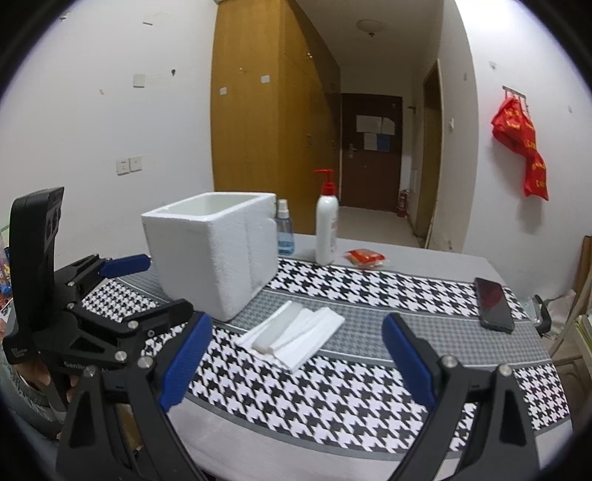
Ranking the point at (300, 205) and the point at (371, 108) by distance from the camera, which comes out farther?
point at (371, 108)

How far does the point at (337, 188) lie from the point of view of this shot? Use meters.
3.75

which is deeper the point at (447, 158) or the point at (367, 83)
point at (367, 83)

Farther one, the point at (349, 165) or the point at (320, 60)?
point at (349, 165)

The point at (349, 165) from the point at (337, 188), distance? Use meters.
0.47

